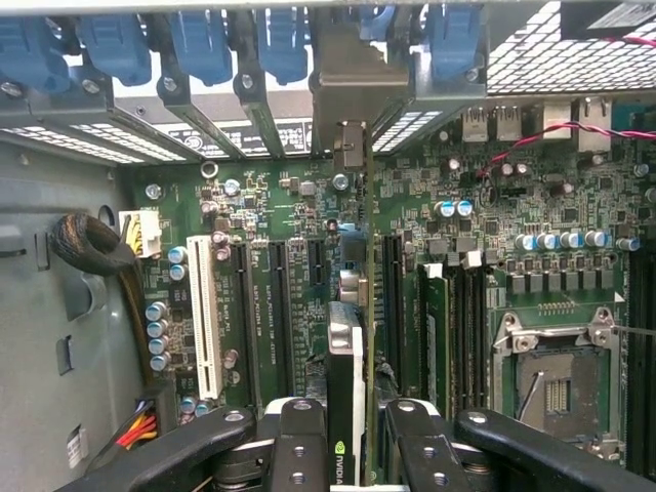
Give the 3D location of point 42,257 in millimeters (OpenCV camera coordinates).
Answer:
(-107, 3, 150)

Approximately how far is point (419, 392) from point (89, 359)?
17.0 cm

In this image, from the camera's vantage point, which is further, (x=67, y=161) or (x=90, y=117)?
(x=67, y=161)

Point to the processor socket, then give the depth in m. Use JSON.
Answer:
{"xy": [559, 380], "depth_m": 0.233}

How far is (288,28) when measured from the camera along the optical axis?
93mm

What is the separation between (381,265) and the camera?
22.1cm

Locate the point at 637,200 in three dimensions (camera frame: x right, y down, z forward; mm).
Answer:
(177, -29, 228)

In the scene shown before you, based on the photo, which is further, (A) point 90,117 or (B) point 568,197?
(B) point 568,197

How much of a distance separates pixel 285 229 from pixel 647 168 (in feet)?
0.678

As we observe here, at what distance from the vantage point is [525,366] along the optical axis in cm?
23.1

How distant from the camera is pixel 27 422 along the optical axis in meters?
0.138

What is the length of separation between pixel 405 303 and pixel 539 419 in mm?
107

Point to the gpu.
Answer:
(346,349)

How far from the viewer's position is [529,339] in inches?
8.91

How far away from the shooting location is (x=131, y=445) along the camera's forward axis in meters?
0.184

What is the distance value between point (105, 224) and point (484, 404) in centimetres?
22.1

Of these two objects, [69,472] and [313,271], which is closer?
[69,472]

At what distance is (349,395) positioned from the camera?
5.06 inches

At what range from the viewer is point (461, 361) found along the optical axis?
0.746 ft
